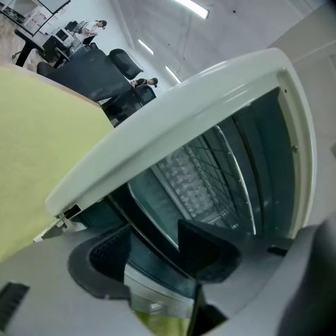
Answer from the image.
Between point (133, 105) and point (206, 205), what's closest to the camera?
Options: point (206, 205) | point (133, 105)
point (206, 205)
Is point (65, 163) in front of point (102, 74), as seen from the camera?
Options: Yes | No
Yes
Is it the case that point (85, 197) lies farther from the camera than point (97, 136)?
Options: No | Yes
No
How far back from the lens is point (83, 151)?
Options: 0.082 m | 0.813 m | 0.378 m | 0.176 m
0.176 m
